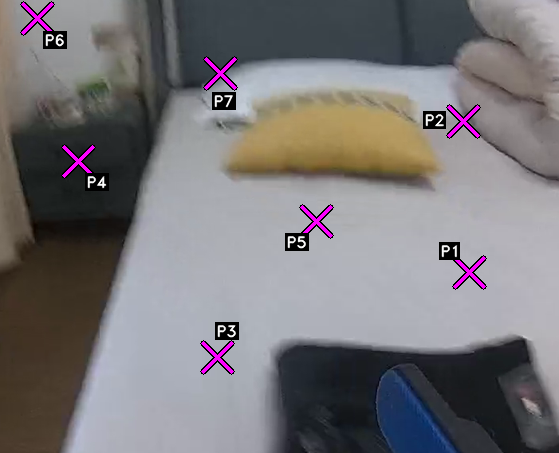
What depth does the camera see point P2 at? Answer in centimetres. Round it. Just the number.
145
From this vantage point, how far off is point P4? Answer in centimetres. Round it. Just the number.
175
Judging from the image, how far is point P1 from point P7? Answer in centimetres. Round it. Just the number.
143
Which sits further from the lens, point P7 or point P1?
point P7
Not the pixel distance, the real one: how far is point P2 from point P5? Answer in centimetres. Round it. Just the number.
90
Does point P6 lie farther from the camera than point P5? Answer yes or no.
yes
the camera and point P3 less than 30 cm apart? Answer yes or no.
no
